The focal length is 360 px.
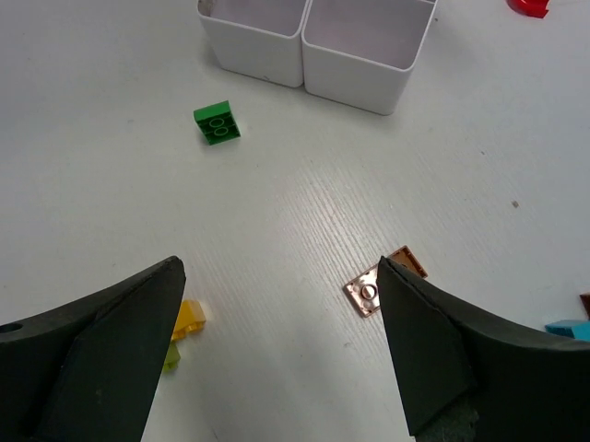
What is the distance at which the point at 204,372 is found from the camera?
30.3cm

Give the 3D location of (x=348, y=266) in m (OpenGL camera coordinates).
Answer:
(0.046, -0.035, -0.318)

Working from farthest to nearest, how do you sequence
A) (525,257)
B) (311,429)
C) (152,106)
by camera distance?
(152,106) → (525,257) → (311,429)

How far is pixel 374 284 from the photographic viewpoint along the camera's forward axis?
30.7 centimetres

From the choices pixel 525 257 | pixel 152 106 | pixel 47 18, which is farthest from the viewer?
pixel 47 18

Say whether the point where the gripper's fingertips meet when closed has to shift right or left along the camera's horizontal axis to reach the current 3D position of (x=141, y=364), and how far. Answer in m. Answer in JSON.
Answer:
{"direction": "left", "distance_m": 0.041}

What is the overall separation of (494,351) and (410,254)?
24.6 cm

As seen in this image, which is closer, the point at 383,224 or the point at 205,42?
the point at 383,224

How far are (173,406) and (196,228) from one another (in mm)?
152

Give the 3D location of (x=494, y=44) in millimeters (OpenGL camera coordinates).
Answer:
(203, 185, -363)

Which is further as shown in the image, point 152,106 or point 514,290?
point 152,106

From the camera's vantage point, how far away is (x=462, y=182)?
331 mm

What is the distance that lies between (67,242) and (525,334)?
0.368m

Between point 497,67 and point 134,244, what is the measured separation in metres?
0.393

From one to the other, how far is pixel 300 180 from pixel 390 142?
3.67 inches

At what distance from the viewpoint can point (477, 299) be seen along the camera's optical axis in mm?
307

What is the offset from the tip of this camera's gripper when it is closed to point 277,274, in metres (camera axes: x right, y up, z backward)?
(-0.009, -0.026, -0.170)

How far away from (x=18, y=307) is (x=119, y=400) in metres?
0.305

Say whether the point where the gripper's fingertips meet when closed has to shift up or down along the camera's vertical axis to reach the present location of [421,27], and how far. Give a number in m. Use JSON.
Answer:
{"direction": "up", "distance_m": 0.171}

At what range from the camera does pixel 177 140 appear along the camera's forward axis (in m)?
0.354

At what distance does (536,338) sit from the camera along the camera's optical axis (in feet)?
0.239

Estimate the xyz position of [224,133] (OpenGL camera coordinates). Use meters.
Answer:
(-0.067, 0.088, -0.340)

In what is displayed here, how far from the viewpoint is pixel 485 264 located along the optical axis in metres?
0.313

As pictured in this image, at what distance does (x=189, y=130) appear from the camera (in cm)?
35.6

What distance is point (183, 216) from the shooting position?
1.100 feet

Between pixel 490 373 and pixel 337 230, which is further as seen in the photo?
pixel 337 230

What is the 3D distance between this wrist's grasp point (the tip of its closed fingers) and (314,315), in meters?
0.173
